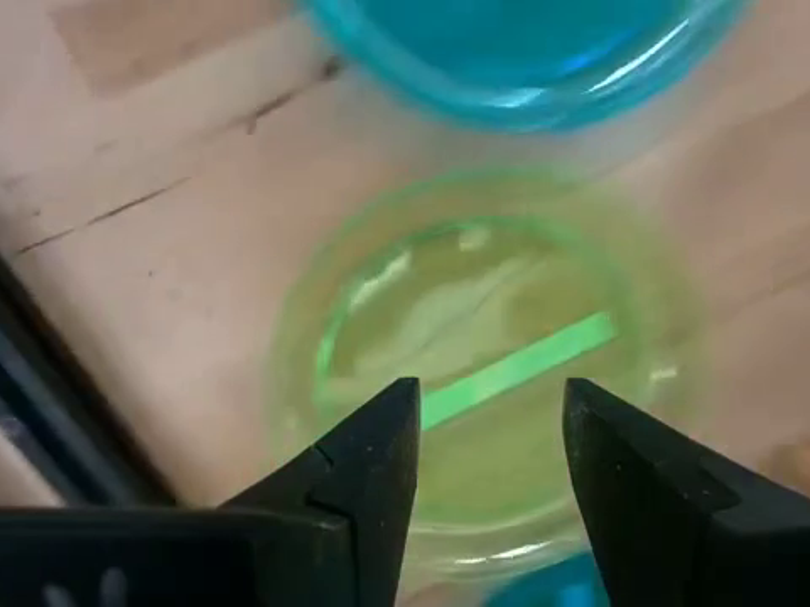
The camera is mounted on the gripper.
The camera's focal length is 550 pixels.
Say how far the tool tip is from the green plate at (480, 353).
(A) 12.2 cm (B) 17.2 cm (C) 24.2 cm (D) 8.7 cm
(D)
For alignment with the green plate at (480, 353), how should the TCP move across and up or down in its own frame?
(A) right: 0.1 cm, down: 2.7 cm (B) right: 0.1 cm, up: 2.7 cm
(A)
